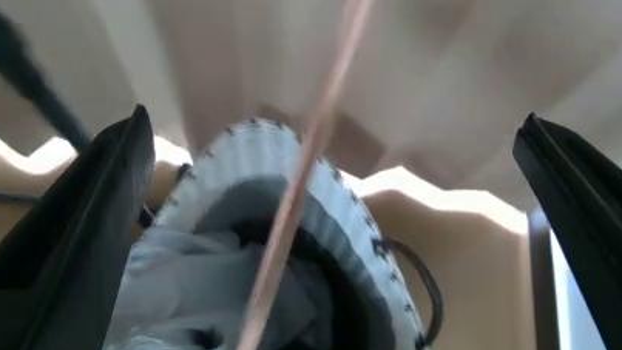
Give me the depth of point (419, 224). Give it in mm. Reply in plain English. Point (419, 224) is at a depth of 1150 millimeters.
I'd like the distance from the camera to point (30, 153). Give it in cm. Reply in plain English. The range from the camera to point (30, 153) is 101.2 centimeters.
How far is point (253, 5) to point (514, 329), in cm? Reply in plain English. Between point (253, 5) and point (514, 329), the distance is 92.5 centimeters.
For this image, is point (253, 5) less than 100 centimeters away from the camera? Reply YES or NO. YES
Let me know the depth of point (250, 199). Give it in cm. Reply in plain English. In this image, the depth of point (250, 199) is roughly 82.4 centimeters.
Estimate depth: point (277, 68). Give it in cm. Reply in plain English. The distance from the camera to point (277, 68) is 71.4 centimeters.
